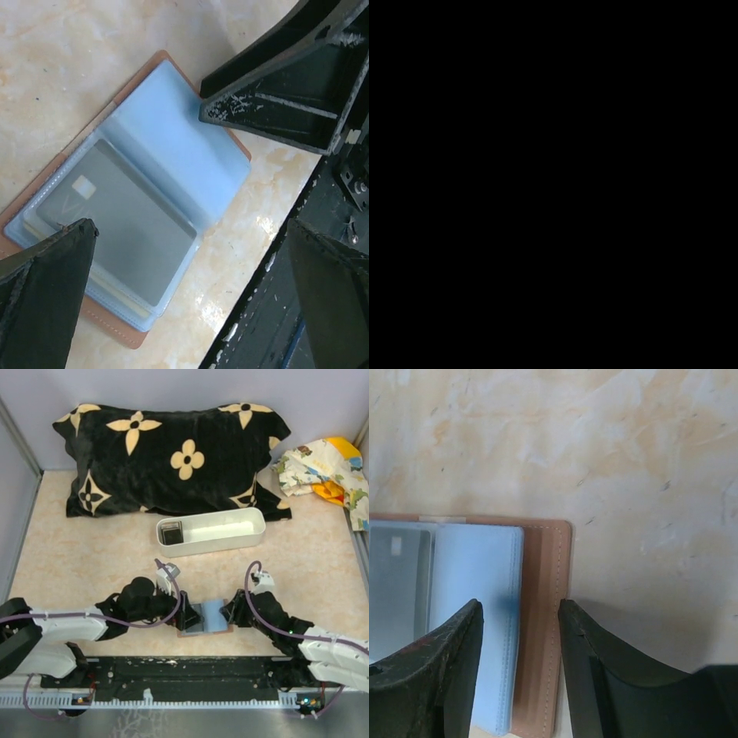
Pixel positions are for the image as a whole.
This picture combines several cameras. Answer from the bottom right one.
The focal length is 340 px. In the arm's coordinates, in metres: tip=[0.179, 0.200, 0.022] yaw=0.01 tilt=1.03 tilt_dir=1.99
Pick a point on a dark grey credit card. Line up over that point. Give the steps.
Dark grey credit card: at (394, 587)
Where the gripper would land: (535, 603)
Error right in the picture ≈ -0.096 m
Error up in the picture ≈ 0.006 m
Picture right, in the arm's axes = (cos(yaw), sin(yaw)) = (cos(0.01), sin(0.01)) = (1.000, 0.010)
Picture up, in the arm's axes = (-sin(yaw), cos(yaw)) = (-0.010, 1.000)
Move = error right × picture right + error up × picture up = -0.096 × (1.000, 0.010) + 0.006 × (-0.010, 1.000) = (-0.096, 0.005) m
Target = tip + move = (0.179, 0.200) + (-0.096, 0.005) = (0.083, 0.205) m
Distance to move = √((-0.096)² + 0.005²) = 0.096 m
Lined up to begin with (within 0.02 m)? 0.096 ≥ 0.02, so no
